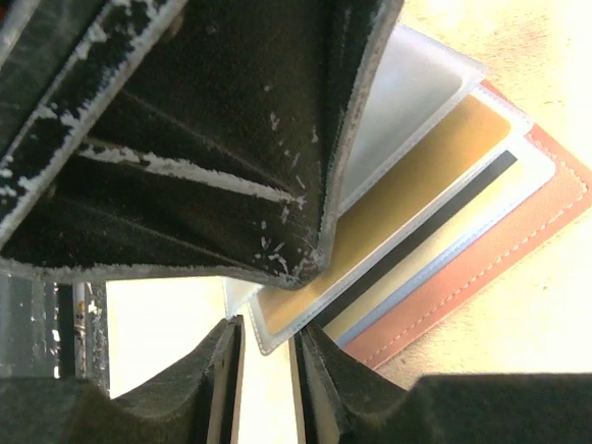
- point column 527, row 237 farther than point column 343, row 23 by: 0.067m
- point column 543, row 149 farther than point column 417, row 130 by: 0.022m
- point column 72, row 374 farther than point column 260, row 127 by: 0.145m
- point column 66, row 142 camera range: 0.049m
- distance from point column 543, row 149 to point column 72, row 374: 0.229m
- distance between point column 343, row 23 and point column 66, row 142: 0.042m
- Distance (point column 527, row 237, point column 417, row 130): 0.052m
